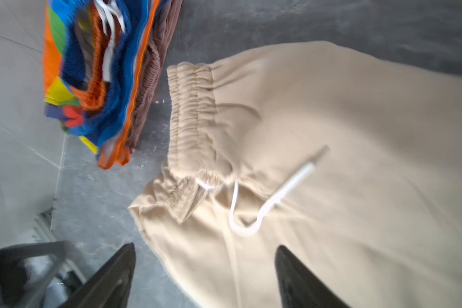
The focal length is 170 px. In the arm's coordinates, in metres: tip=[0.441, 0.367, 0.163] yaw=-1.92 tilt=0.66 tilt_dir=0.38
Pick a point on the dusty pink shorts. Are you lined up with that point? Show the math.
Dusty pink shorts: pixel (150, 87)
Where the gripper would land, going straight down: (251, 201)
Error right in the picture ≈ -0.166 m
Error up in the picture ≈ 0.156 m
Picture right, in the arm's axes = (cos(yaw), sin(yaw)) = (cos(-1.92), sin(-1.92)) = (-0.342, -0.940)
Picture up, in the arm's axes = (-sin(yaw), cos(yaw)) = (0.940, -0.342)
Move = error right · picture right + error up · picture up = -0.166 · (-0.342, -0.940) + 0.156 · (0.940, -0.342) = (0.203, 0.103) m
New position = tip + move = (0.441, 0.367) + (0.203, 0.103) = (0.644, 0.470) m
Distance to move = √(0.203² + 0.103²) = 0.228 m
Lined up (within 0.02 m)? 0.228 ≥ 0.02, so no
